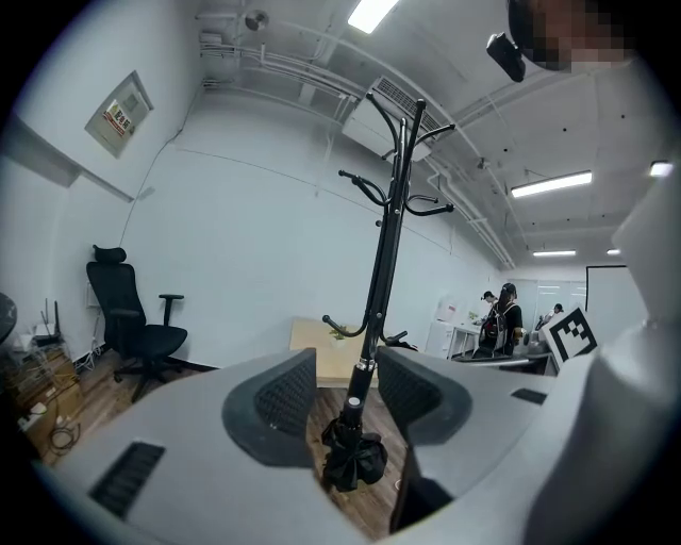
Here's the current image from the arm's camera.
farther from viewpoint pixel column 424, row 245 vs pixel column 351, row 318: Pixel column 424, row 245
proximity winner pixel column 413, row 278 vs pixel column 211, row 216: Pixel column 211, row 216
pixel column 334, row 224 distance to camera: 167 centimeters
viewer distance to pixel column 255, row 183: 132 centimeters
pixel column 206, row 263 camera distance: 115 centimeters
